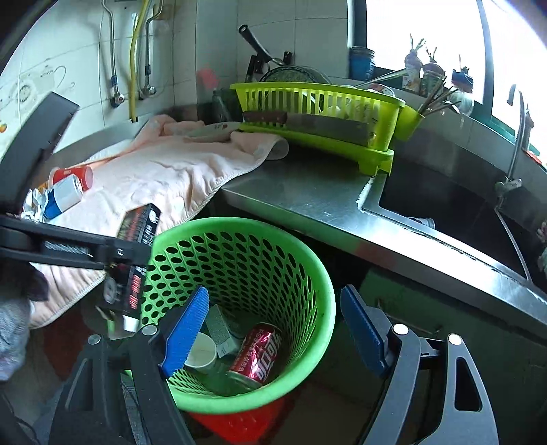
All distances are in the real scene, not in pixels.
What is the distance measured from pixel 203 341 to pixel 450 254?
0.418 metres

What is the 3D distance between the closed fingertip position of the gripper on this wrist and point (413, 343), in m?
0.088

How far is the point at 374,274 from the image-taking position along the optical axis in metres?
0.264

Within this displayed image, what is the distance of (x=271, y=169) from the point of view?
1.315 ft

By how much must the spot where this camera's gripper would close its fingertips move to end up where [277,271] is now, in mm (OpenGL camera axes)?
(6, -24, -196)

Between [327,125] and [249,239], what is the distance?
0.893 ft

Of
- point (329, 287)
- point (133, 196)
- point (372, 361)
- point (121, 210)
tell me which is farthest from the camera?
point (133, 196)

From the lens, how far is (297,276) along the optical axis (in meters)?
0.288

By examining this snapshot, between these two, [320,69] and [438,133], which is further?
[320,69]

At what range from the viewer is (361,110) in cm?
33.1

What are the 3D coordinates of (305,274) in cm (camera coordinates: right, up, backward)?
(4.3, -5.3, -26.6)

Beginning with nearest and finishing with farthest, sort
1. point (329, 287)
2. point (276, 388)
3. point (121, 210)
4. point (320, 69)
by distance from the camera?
point (276, 388), point (329, 287), point (121, 210), point (320, 69)

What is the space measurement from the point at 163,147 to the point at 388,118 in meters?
0.591

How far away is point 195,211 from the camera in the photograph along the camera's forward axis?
34.1cm

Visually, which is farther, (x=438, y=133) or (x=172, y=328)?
(x=438, y=133)

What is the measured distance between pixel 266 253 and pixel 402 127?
0.453 meters

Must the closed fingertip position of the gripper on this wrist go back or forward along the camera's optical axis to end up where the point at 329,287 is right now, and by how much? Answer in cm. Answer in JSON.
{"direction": "forward", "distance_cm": 9.1}

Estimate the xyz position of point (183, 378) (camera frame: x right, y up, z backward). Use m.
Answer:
(-0.131, -0.214, -0.236)

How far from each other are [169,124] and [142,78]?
23.6 cm

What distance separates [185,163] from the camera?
40.6 centimetres

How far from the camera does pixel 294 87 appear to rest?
36.7 centimetres

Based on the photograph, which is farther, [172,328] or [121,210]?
[121,210]

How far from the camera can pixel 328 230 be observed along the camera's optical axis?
0.888ft

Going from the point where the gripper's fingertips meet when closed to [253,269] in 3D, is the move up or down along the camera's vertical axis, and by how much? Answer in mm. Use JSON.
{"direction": "down", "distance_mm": 26}

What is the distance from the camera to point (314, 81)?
42.2 cm

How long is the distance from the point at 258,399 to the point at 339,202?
281 millimetres

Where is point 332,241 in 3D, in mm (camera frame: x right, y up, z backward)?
(79, -11, -274)
